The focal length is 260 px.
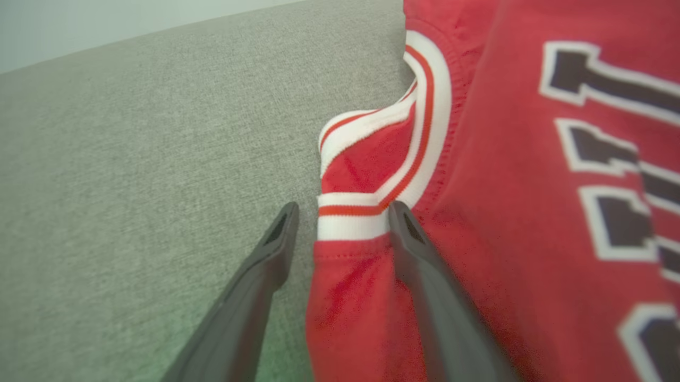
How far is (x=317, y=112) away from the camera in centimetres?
13.5

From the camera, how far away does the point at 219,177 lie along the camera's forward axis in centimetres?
11.5

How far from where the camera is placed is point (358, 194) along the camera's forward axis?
0.106 m

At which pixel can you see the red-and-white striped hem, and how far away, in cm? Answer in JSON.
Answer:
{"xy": [353, 211], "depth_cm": 10.2}

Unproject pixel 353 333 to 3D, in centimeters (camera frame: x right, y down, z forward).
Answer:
(0.4, 4.2, 8.3)

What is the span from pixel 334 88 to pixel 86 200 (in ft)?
0.427

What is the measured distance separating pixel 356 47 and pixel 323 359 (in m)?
0.174

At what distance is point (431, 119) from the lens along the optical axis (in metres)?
0.117

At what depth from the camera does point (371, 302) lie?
0.285 ft

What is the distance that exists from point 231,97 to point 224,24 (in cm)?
9.3

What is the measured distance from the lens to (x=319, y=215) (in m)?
0.103

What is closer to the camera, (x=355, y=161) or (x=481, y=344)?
(x=481, y=344)

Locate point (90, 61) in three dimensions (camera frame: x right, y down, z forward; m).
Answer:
(-0.170, -0.096, 0.167)

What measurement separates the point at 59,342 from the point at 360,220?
11.5 cm

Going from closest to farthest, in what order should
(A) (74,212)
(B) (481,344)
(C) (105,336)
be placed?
(B) (481,344) → (C) (105,336) → (A) (74,212)

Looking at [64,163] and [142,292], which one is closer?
[142,292]

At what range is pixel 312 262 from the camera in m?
0.099

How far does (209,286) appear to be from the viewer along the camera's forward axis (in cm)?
9.3
